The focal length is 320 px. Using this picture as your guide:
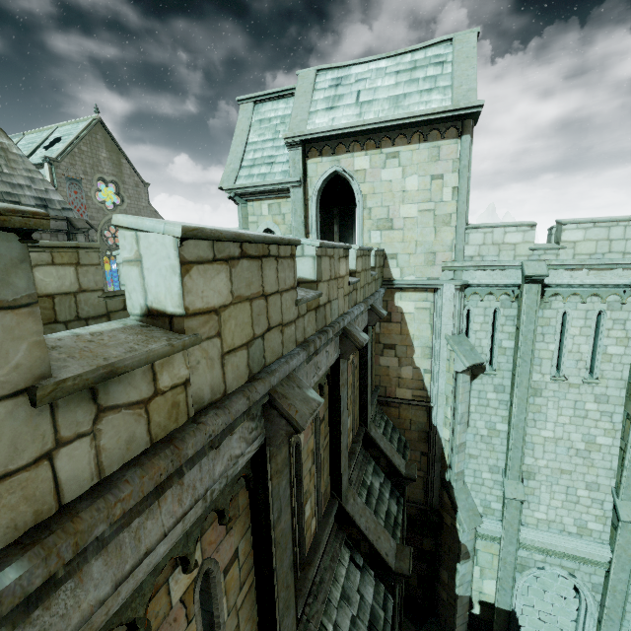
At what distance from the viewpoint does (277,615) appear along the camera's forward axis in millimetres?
4004

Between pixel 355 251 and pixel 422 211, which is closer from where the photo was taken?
pixel 355 251

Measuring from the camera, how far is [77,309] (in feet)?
15.9

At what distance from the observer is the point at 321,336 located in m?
4.93

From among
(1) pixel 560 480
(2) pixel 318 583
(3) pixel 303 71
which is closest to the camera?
(2) pixel 318 583

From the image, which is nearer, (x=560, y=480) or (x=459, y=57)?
(x=459, y=57)

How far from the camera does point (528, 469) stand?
12.0 metres

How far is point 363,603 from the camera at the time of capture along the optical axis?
21.5 ft

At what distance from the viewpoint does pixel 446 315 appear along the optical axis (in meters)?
11.7

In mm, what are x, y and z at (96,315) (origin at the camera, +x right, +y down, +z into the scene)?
(-3572, -8, 5137)

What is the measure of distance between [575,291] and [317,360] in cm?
1042

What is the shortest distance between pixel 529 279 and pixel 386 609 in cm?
1007

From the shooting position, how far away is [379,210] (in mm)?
12125

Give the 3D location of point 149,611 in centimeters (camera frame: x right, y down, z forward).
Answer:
(-128, 227, 242)

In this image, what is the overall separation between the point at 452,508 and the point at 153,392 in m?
14.1

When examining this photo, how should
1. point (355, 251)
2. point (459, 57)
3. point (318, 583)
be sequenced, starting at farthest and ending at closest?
point (459, 57) → point (355, 251) → point (318, 583)

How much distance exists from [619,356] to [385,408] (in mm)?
8192

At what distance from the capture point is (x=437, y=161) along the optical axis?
11.2 metres

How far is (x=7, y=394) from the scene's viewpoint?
138 cm

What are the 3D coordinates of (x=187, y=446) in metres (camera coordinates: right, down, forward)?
(-0.88, 0.90, 2.17)

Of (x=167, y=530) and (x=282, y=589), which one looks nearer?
(x=167, y=530)

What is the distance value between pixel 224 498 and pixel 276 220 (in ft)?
39.4

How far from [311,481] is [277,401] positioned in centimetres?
328
